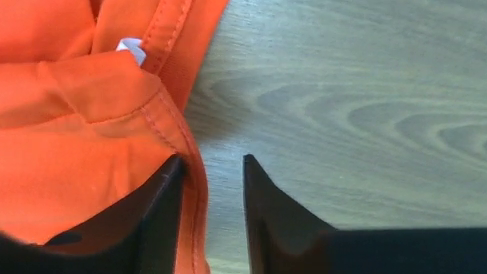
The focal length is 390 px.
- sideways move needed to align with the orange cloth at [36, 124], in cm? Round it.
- 7 centimeters to the left
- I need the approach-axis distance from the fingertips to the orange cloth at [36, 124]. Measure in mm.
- 15 millimeters
